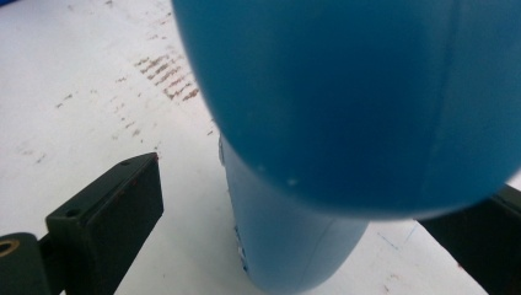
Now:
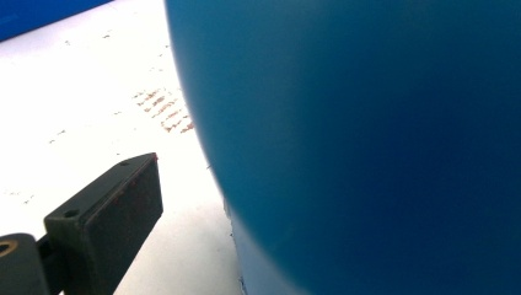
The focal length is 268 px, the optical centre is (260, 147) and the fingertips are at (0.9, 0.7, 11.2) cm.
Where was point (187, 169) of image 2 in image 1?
[189, 135]
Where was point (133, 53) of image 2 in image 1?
[136, 20]
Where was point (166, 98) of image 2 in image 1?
[169, 66]
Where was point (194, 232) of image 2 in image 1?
[195, 193]
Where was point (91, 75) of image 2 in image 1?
[95, 41]
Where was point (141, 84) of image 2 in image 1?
[145, 51]
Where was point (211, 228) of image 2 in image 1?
[211, 189]
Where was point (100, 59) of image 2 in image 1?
[103, 25]
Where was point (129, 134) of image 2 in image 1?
[134, 100]
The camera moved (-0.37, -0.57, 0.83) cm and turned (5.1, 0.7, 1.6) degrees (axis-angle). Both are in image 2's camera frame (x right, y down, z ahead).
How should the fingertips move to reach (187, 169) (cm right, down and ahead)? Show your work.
In image 1: (189, 135)
Lens distortion: small
With the camera's turn undone = (189, 135) rotated by (-5.1, -0.7, -1.6) degrees = (185, 161)
Disparity in y = 161 − 169 = -8 px, too small to triangulate
Depth ≈ 19.6 cm
Right of the camera = (x − centre x) × depth / focal length = (187 − 260) × 19.6 / 268 = -5.3 cm
Down from the camera = (y − centre y) × depth / focal length = (169 − 147) × 19.6 / 268 = 1.6 cm
From the fingertips = (right, down, depth) − fingertips = (-5.3, 1.6, 19.6) − (0.9, 0.7, 11.2) = (-6.2, 0.9, 8.4) cm
Between the fingers? no
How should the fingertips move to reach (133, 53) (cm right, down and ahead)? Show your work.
In image 1: (136, 20)
Lens distortion: small
With the camera's turn undone = (136, 20) rotated by (-5.1, -0.7, -1.6) degrees = (134, 51)
Disparity in y = 51 − 53 = -2 px, too small to triangulate
Depth ≈ 28.4 cm
Right of the camera = (x − centre x) × depth / focal length = (133 − 260) × 28.4 / 268 = -13.5 cm
Down from the camera = (y − centre y) × depth / focal length = (53 − 147) × 28.4 / 268 = -10.0 cm
From the fingertips = (right, down, depth) − fingertips = (-13.5, -10.0, 28.4) − (0.9, 0.7, 11.2) = (-14.4, -10.7, 17.2) cm
Between the fingers? no
